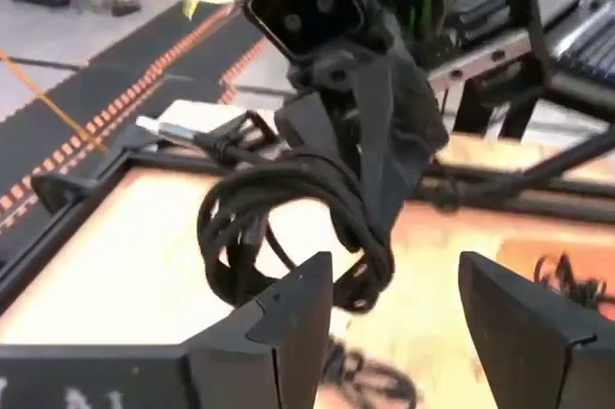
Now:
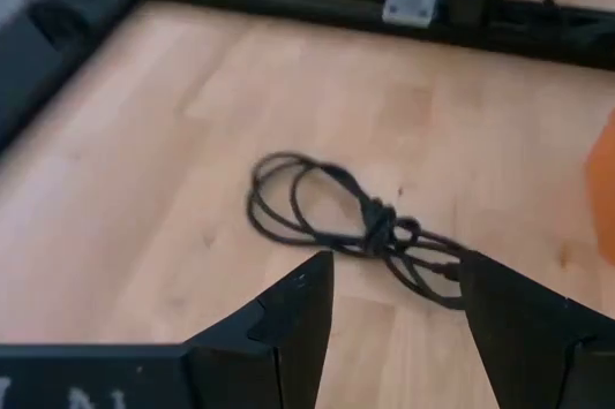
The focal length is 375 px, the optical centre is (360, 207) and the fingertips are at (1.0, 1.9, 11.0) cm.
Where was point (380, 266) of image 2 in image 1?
[334, 391]
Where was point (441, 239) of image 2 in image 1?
[381, 364]
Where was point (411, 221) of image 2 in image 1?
[357, 353]
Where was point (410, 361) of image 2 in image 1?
out of view
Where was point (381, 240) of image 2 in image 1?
[334, 371]
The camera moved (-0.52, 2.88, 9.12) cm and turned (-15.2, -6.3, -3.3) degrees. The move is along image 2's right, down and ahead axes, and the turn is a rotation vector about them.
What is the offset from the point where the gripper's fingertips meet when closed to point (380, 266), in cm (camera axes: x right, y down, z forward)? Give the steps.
Same point in image 1: (334, 391)
Lens distortion: small, but there's too little parallax to triangulate reliably
Depth ≈ 26.6 cm
Right of the camera = (x − centre x) × depth / focal length = (380 − 360) × 26.6 / 375 = 1.4 cm
Down from the camera = (y − centre y) × depth / focal length = (266 − 207) × 26.6 / 375 = 4.2 cm
Offset = (right, down, depth) − fingertips = (1.4, 4.2, 26.6) − (1.0, 1.9, 11.0) = (0.4, 2.3, 15.6) cm
Would closing now pinch that exact spot? no
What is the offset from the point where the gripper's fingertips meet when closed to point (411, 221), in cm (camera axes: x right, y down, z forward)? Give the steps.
Same point in image 1: (357, 353)
Lens distortion: small
Corrected for the turn = (357, 353) rotated by (15.2, 6.3, 3.3) degrees = (392, 248)
Shift in y = 248 − 221 = 27 px
Pixels from centre = 248 − 207 = 41 px
Depth = (focal length × move down − pixels from centre × move ahead) / shift = (375 × 2.88 − 41 × 9.12) / 27 = (1080 − 373.92) / 27 = 706.08 / 27 = 26.2 cm
Right of the camera = (x − centre x) × depth / focal length = (411 − 360) × 26.2 / 375 = 3.6 cm
Down from the camera = (y − centre y) × depth / focal length = (221 − 207) × 26.2 / 375 = 1.0 cm
Offset = (right, down, depth) − fingertips = (3.6, 1.0, 26.2) − (1.0, 1.9, 11.0) = (2.6, -0.9, 15.2) cm
Would closing now pinch that exact spot? no
